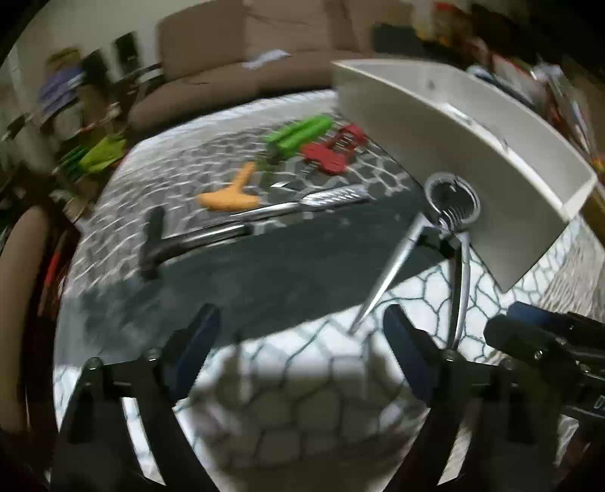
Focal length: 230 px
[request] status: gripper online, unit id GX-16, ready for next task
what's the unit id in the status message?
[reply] the unit id is GX-16.
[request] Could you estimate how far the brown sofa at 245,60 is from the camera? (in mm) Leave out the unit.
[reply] 1017
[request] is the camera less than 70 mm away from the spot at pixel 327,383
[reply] No.
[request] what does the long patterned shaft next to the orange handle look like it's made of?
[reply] it looks like shiny metal.
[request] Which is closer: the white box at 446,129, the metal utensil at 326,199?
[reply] white box
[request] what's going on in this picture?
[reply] a robot gripper is over a table with a stone-patterned cover, where several hand tools or utensils lie near a pale open box, with a brown sofa behind.
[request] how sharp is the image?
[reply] a bit soft and blurry
